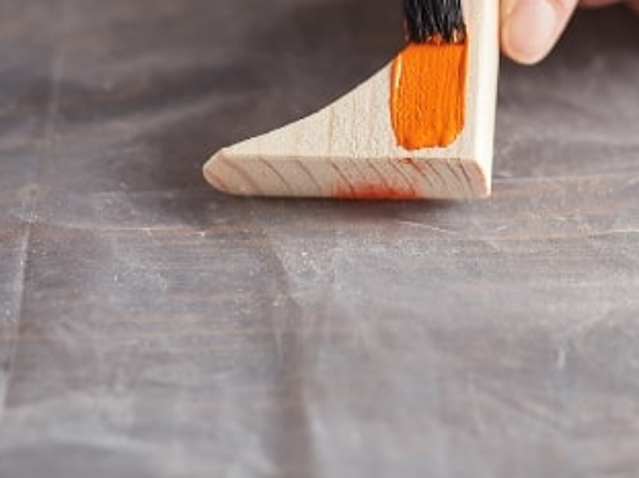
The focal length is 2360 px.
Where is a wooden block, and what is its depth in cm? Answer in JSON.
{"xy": [370, 134], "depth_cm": 45.9}
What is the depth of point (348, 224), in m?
0.46
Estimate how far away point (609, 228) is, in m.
0.46
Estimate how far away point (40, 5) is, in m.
0.53
